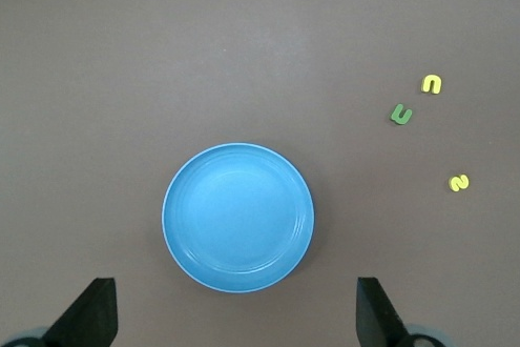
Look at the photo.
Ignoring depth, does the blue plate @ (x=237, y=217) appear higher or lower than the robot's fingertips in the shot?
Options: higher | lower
higher
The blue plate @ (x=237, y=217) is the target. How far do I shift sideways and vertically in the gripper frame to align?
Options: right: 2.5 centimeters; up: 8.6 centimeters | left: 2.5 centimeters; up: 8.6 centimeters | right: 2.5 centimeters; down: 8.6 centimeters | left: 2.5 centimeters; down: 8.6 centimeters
left: 2.5 centimeters; down: 8.6 centimeters
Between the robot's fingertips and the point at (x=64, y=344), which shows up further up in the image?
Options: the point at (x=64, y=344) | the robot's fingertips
the robot's fingertips
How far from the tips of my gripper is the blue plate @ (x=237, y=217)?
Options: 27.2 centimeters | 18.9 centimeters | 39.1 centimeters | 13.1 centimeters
39.1 centimeters
